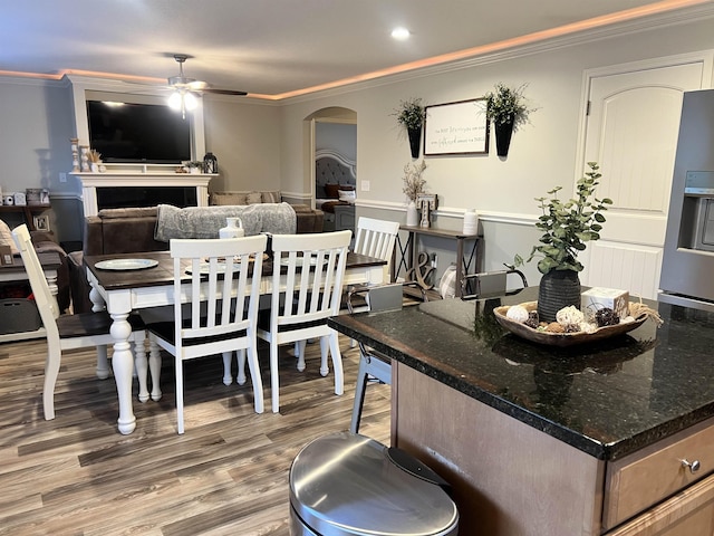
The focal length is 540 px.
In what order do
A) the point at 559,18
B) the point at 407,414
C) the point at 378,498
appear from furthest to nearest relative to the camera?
the point at 559,18
the point at 407,414
the point at 378,498

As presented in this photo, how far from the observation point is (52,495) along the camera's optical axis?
7.45 ft

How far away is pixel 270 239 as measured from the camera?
3271 mm

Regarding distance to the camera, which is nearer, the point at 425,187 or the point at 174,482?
the point at 174,482

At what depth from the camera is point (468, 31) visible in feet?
13.7

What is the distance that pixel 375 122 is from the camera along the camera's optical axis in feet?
20.6

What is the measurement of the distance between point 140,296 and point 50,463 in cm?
85

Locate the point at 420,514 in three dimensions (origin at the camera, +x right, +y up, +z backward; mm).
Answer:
(132, -513, -1136)

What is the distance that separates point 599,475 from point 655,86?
3.47 meters

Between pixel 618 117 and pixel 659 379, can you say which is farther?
pixel 618 117

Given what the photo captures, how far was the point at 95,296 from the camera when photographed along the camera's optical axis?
11.3 ft

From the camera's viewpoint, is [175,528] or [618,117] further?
[618,117]

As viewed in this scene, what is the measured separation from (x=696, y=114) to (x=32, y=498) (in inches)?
138

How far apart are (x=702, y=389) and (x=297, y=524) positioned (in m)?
0.93

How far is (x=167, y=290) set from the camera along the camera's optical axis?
2809 mm

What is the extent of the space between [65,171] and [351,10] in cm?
524

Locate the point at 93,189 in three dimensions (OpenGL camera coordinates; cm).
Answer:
(-324, 97, -669)

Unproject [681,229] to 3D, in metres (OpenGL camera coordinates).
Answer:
(1.67, 0.20, -2.80)

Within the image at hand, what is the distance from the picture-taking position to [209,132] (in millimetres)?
7977

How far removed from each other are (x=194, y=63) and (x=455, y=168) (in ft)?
9.41

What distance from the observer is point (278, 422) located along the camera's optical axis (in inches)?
115

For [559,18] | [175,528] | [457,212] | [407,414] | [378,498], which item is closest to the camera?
[378,498]

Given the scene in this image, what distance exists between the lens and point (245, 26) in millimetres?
4082
